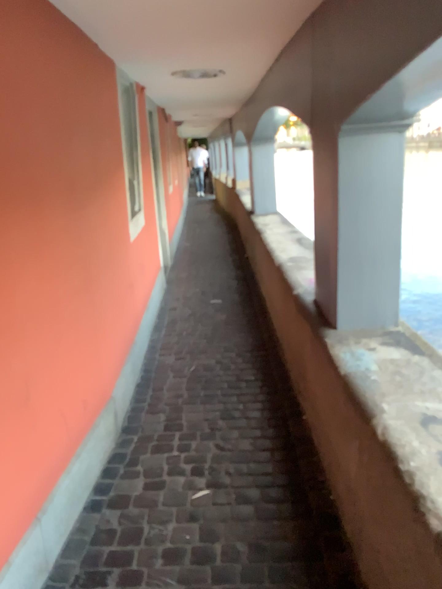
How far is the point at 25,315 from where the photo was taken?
1.59 metres

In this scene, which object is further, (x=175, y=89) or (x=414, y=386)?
(x=175, y=89)

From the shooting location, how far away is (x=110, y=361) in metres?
2.54

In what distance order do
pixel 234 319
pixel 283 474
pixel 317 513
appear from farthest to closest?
pixel 234 319, pixel 283 474, pixel 317 513

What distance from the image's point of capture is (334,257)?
2.09 metres

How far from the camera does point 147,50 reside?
2.60 metres

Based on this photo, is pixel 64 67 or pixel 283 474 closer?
pixel 64 67

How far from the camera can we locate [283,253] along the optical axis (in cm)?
399

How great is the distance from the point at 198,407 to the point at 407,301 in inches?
50.8

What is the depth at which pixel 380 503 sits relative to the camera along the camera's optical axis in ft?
4.49

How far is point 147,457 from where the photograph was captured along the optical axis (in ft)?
7.46

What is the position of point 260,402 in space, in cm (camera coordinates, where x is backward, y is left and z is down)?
(-274, -23, 65)

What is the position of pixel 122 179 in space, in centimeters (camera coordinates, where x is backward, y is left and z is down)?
(-303, 62, -68)

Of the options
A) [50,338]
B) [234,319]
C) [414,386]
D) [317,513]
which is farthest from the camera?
[234,319]

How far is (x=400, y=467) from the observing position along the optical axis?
1.25 metres

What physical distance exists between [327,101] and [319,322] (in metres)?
0.94

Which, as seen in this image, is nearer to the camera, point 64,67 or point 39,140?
point 39,140

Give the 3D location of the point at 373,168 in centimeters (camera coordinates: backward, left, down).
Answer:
(-193, -61, -48)

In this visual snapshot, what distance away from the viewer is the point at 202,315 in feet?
14.0

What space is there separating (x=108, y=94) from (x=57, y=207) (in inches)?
44.9

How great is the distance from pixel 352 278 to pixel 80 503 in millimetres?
1492

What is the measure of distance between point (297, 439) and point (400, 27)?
1.83 m

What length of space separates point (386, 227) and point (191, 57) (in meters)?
1.69
